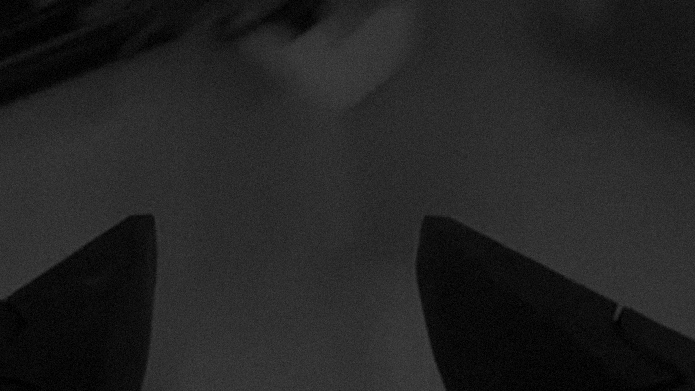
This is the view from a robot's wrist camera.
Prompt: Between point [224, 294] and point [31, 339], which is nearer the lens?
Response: point [31, 339]

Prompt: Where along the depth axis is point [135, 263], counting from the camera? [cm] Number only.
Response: 8.5

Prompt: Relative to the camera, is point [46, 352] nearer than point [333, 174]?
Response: Yes

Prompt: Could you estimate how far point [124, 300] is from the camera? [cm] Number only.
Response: 8.2

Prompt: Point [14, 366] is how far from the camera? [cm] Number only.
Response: 5.9

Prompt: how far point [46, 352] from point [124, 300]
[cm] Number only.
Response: 2.0

